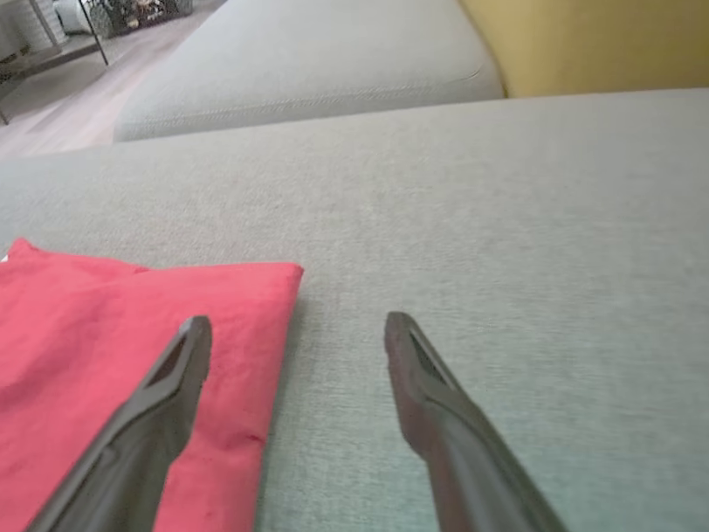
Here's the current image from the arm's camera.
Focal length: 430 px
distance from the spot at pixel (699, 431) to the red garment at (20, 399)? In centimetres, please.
Around 25.4 centimetres.
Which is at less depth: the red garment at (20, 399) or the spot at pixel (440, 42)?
The red garment at (20, 399) is closest.
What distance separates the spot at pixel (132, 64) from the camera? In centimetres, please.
Maybe 214.4 centimetres.
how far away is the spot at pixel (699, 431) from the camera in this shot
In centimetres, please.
16.4 centimetres, roughly.
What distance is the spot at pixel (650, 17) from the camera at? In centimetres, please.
It's about 45.0 centimetres away.
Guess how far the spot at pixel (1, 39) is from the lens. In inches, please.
101.8 inches, roughly.
